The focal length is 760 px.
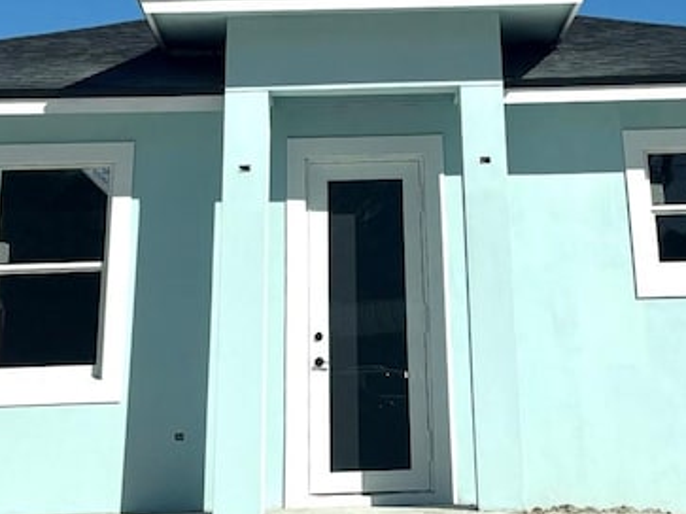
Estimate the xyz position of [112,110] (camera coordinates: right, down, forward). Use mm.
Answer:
(-1988, -1264, 6514)

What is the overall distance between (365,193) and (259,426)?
223 centimetres

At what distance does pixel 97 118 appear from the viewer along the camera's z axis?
6709mm

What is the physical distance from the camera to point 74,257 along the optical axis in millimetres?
6694

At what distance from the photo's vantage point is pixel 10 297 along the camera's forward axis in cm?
660

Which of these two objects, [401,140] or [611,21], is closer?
[401,140]

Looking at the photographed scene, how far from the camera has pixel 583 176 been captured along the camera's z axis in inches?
260

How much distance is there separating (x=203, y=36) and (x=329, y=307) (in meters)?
2.71

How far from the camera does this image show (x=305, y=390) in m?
6.32

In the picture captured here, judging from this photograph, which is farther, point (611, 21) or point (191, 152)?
point (611, 21)

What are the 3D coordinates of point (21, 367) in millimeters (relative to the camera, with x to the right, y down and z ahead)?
(-2705, 927, 6471)

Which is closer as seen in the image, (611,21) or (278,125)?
(278,125)

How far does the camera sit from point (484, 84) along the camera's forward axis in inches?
238

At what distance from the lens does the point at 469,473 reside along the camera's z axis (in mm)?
6038

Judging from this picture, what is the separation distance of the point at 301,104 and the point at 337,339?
209 cm

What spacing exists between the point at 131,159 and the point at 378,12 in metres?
2.51

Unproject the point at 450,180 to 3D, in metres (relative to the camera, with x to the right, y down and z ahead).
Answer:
(0.93, -0.66, 6.55)

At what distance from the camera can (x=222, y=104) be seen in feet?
21.3

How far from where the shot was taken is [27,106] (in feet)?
21.4

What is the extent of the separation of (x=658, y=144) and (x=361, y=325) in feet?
10.1

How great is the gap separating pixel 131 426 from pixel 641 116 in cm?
512
